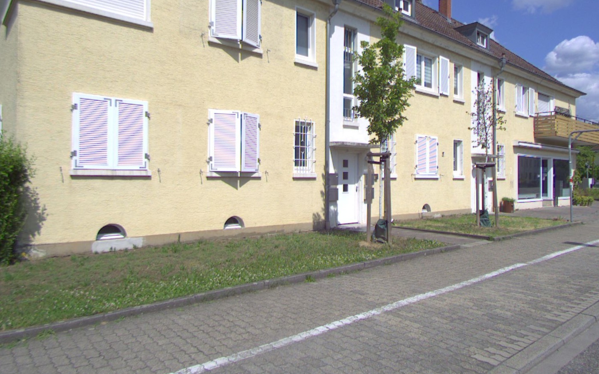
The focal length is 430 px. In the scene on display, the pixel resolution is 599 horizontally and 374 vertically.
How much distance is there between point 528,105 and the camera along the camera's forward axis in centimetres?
2039

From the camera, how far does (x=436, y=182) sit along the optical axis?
15.3 meters

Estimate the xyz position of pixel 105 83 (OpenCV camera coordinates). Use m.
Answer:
(-3.69, -1.90, 8.10)

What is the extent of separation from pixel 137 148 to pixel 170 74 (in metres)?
1.67

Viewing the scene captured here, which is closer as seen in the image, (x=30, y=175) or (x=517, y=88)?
(x=30, y=175)

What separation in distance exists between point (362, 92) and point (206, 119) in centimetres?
345

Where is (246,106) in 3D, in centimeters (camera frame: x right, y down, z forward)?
(-126, -184, 1010)

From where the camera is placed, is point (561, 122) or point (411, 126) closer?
point (411, 126)

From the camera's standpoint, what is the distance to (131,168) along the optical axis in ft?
29.0

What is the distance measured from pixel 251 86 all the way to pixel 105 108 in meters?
3.40

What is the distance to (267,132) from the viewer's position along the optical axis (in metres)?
10.5

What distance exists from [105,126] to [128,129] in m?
0.44

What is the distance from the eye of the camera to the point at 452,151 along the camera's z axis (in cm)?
1590

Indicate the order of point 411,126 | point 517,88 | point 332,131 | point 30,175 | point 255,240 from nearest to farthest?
point 30,175 → point 255,240 → point 332,131 → point 411,126 → point 517,88

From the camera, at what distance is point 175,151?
8.99m

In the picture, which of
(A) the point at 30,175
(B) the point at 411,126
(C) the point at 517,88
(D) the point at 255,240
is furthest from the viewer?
(C) the point at 517,88

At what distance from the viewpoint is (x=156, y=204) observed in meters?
8.77

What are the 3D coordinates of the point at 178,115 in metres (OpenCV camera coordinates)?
(-2.57, -1.46, 9.03)

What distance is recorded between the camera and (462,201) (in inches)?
647

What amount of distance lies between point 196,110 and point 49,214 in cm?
346

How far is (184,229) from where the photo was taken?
9183mm

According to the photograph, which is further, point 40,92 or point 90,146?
point 90,146

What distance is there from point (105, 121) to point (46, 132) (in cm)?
99
